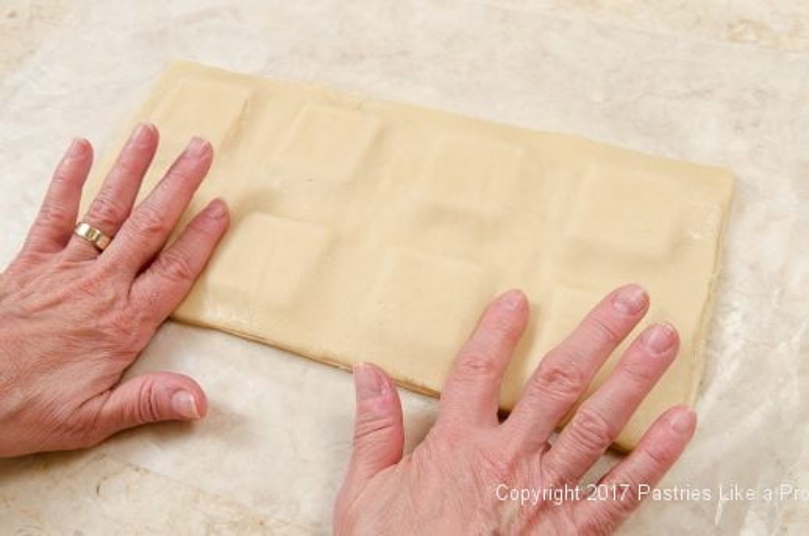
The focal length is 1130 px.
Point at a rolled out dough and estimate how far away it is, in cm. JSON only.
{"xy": [431, 227], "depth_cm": 53.0}
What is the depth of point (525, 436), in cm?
44.9
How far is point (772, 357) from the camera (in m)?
0.498
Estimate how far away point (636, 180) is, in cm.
52.5
